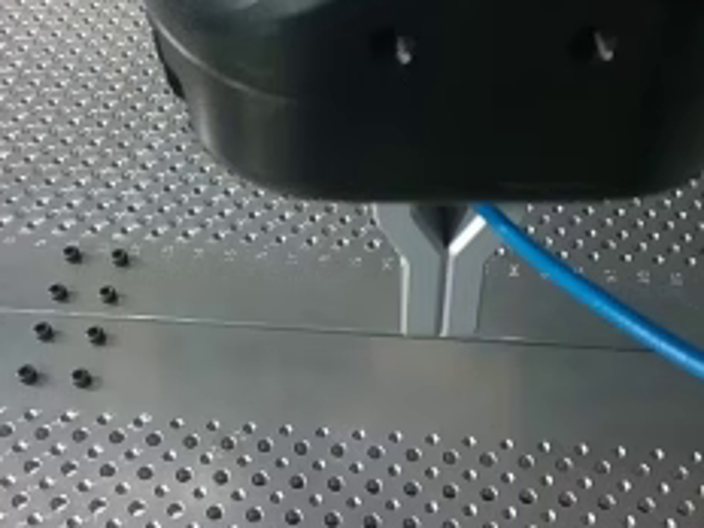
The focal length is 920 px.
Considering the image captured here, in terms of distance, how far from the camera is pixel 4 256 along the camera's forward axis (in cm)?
58.1

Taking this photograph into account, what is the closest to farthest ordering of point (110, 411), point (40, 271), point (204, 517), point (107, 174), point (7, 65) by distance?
point (204, 517), point (110, 411), point (40, 271), point (107, 174), point (7, 65)

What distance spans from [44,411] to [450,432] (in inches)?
8.77

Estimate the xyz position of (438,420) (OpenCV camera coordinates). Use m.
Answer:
(0.048, 0.086, 0.504)

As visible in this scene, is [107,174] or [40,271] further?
[107,174]

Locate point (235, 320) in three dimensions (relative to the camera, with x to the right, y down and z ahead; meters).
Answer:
(-0.069, 0.033, 0.548)

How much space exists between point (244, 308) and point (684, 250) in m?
0.280

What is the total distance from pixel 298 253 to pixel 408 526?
19.4cm

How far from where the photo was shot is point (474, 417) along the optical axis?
19.87 inches

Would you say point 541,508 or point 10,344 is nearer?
point 541,508

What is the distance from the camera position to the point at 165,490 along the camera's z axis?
47.9 centimetres

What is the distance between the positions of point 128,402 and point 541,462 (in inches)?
8.96

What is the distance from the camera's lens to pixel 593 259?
0.580m

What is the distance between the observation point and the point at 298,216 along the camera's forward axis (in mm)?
603

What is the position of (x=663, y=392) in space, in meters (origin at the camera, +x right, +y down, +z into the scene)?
(0.175, 0.073, 0.515)

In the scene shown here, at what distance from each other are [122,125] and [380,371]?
276 millimetres

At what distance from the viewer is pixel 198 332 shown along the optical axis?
543mm

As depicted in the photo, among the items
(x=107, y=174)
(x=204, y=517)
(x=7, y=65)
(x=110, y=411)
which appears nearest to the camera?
(x=204, y=517)

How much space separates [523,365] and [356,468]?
4.54 inches

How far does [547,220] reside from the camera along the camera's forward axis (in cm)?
60.1

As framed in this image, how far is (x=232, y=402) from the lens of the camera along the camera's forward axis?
1.678 feet

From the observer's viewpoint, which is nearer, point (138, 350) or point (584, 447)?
point (584, 447)

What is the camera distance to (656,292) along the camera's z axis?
1.843 ft
